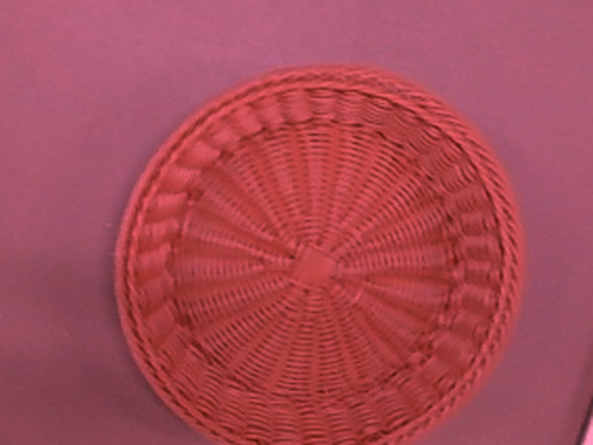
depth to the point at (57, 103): 60 cm
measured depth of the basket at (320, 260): 63 cm
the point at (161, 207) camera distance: 58 cm
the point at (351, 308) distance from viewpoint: 63 cm
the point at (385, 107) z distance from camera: 59 cm
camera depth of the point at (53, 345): 62 cm
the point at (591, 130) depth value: 66 cm
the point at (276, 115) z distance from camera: 60 cm
